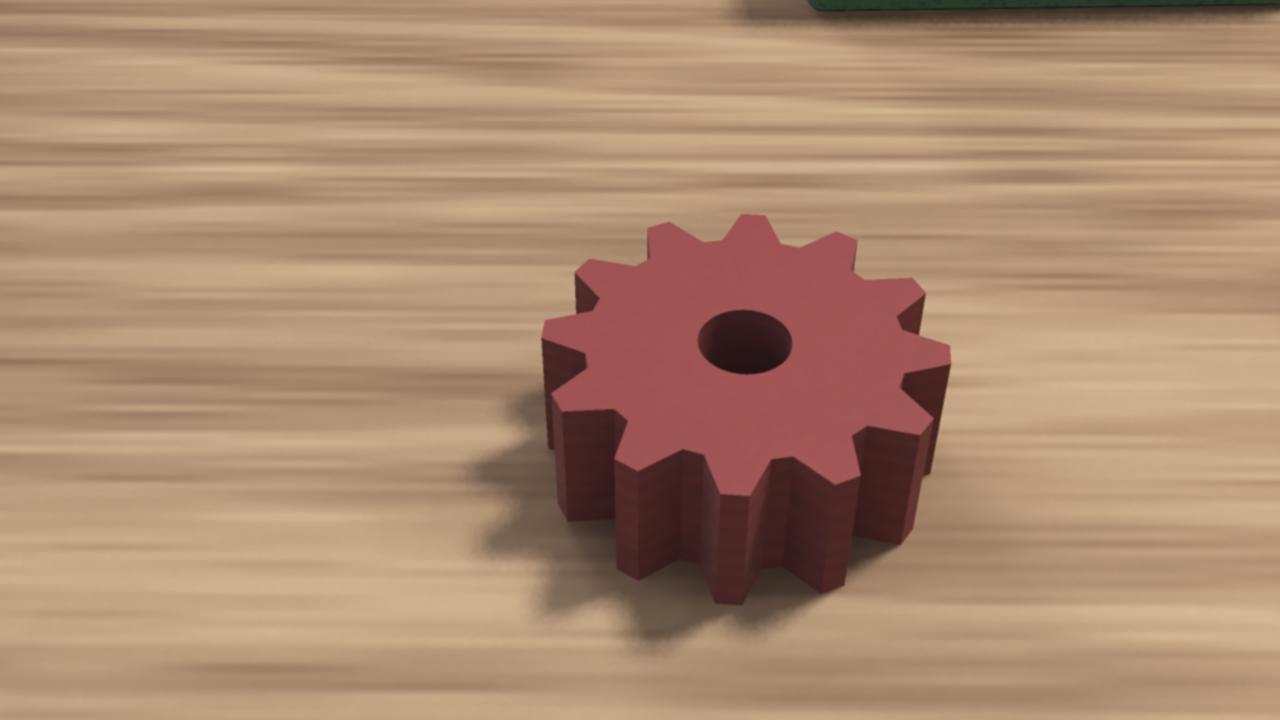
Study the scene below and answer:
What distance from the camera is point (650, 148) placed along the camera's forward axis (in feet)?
0.90

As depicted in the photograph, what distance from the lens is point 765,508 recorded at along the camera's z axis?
0.20 meters

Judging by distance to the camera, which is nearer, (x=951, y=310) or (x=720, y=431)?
(x=720, y=431)

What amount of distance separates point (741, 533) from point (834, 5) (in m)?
0.15

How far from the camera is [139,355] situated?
0.24 m

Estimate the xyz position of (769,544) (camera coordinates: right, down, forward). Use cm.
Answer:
(1.7, 2.4, 20.4)

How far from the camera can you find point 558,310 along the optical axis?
0.803 feet

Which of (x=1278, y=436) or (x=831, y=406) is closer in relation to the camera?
(x=831, y=406)

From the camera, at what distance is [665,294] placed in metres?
0.21

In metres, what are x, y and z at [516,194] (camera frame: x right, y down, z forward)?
(-0.021, -0.028, 0.266)

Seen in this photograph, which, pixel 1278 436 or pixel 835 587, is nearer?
pixel 835 587

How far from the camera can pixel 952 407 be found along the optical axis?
0.23m

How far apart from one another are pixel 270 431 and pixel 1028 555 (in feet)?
0.35

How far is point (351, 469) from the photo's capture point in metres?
0.22

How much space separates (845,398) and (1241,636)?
0.06 metres

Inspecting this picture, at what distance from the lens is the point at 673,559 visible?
0.21m

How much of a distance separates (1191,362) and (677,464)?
90 millimetres
